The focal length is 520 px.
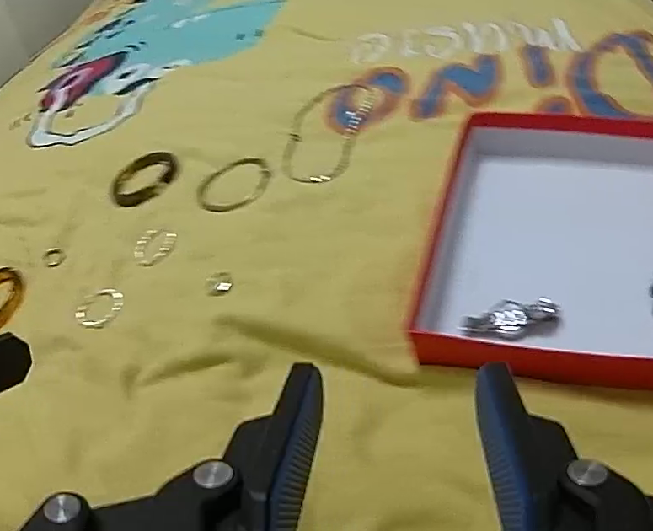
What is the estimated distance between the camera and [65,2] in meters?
1.67

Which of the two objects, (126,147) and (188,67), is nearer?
(126,147)

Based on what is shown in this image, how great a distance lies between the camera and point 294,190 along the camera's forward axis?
16.79 inches

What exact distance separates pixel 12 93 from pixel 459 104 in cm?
103.9

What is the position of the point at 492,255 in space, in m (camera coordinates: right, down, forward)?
(0.111, -0.006, 0.333)

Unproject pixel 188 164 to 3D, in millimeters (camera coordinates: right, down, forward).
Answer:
(-141, -99, 501)

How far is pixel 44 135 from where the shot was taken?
69.5 cm

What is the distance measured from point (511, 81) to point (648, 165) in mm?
171

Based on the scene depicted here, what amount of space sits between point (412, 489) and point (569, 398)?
9.5 cm

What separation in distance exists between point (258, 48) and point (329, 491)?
615mm

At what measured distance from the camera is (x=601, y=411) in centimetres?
23.5

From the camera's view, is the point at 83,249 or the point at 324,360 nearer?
the point at 324,360

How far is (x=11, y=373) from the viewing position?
0.16m

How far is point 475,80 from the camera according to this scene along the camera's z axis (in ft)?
1.56

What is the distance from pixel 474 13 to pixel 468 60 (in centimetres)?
16.5

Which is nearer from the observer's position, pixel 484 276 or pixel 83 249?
pixel 484 276

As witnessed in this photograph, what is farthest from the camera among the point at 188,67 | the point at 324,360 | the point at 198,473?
the point at 188,67

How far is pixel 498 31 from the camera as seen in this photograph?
566 millimetres

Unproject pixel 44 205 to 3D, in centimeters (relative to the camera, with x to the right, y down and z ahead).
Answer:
(-32.8, -6.4, 53.0)

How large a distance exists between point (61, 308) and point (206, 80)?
1.210ft

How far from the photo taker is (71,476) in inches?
11.44

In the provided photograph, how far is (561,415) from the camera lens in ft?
0.79

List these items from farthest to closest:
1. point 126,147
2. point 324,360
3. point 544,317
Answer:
point 126,147 > point 324,360 > point 544,317
